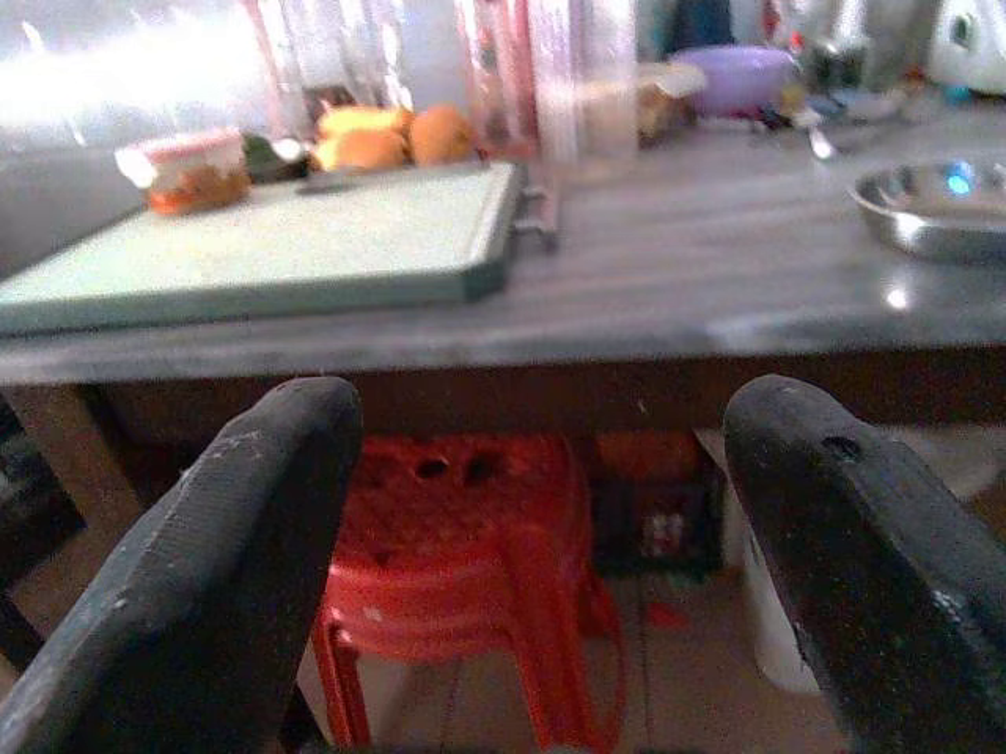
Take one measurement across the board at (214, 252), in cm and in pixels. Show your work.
Physical span: about 36.0 cm
Opposite edges: (26, 268), (510, 229)
Span in pixels = sqrt((510 - 26)^2 + (268 - 229)^2) = 486 px
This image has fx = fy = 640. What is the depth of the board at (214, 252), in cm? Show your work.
Depth = focal length * physical span / span in pixels = 640 * 36.0 / 486 = 47.4 cm
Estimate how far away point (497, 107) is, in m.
0.652
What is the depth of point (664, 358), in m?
0.309
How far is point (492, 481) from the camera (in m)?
0.616
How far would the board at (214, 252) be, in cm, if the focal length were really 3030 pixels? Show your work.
Depth = focal length * physical span / span in pixels = 3030 * 36.0 / 486 = 224.4 cm
